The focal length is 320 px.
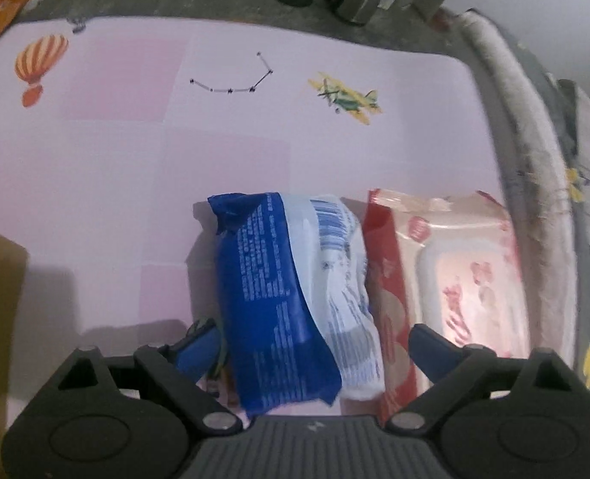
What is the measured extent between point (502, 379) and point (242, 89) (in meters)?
0.249

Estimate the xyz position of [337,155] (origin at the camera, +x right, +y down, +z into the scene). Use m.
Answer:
(0.032, -0.065, 0.238)

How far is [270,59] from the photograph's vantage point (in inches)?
9.84

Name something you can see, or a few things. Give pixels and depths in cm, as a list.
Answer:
- blue pack (295, 300): 13.0 cm
- pink mat (98, 176): 18.4 cm
- wipes (453, 270): 17.7 cm

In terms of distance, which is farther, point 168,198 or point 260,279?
point 168,198

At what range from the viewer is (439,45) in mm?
1156

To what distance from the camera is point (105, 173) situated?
0.186 metres

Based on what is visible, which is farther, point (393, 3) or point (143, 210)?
point (393, 3)

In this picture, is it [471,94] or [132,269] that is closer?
[132,269]

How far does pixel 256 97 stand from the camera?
0.234 metres

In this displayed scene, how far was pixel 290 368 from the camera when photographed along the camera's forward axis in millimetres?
127

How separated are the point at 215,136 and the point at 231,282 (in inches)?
4.90

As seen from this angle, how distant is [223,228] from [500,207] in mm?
198

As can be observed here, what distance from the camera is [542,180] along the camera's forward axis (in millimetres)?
228

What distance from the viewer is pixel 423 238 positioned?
0.588 feet

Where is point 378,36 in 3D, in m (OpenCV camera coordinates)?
(0.307, -0.792, 1.029)

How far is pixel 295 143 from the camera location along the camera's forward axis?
0.760ft

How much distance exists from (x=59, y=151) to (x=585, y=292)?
474 millimetres
